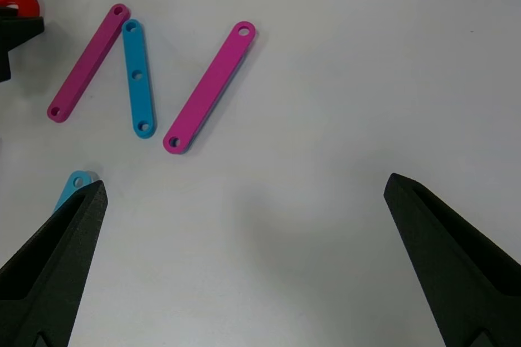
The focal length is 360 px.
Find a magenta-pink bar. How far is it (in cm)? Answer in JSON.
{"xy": [194, 113], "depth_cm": 29.4}
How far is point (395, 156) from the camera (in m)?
0.273
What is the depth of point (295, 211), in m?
0.276
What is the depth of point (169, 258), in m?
0.283
